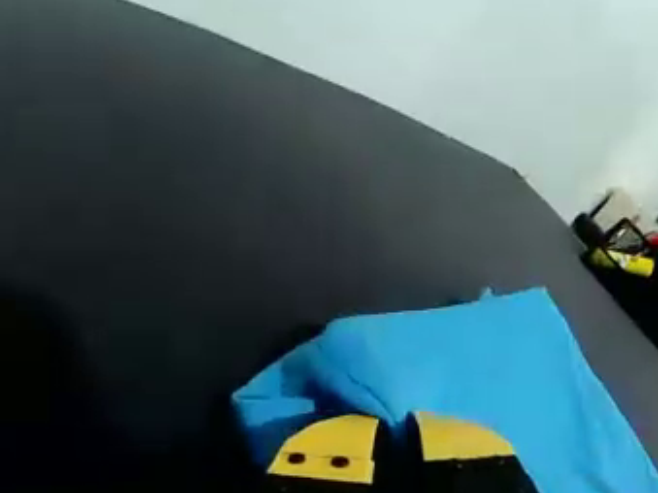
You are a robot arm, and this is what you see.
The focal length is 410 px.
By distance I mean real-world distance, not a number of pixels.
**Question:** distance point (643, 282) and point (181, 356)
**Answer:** That's roughly 25.7 inches.

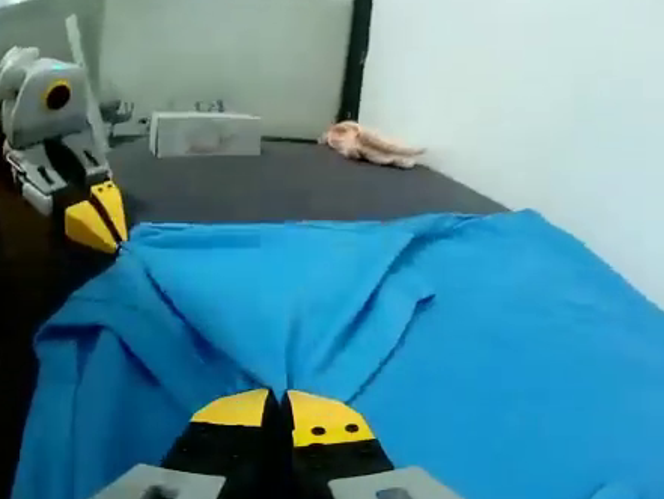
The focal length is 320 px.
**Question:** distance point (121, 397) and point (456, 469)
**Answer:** That's roughly 5.3 inches.

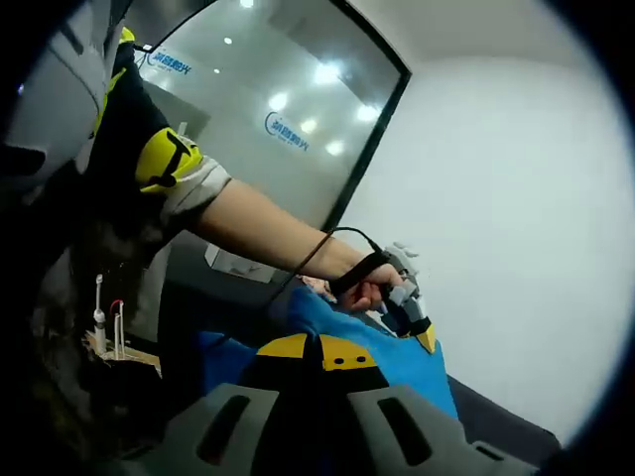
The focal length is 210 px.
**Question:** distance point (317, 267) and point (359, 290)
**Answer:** That's roughly 2.5 inches.

